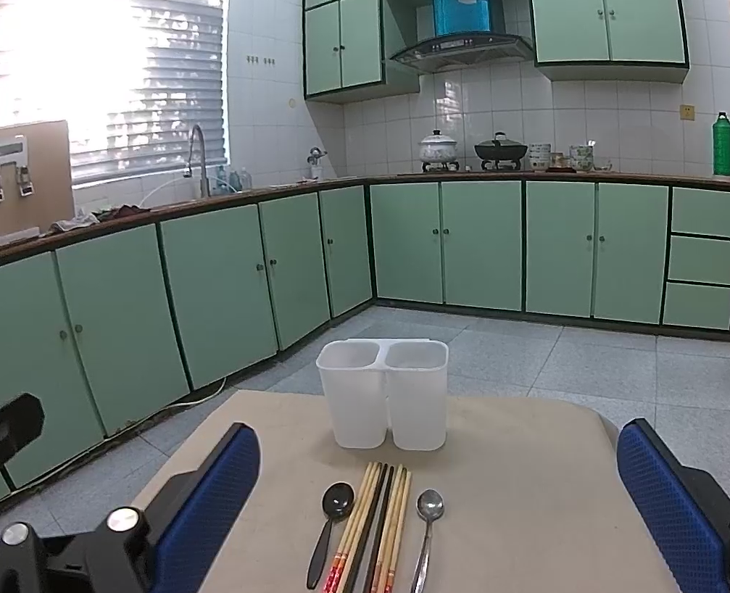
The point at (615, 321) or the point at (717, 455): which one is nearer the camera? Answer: Looks like the point at (717, 455).
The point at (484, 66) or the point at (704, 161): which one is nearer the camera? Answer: Looks like the point at (704, 161).
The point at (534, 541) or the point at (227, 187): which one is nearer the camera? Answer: Looks like the point at (534, 541).
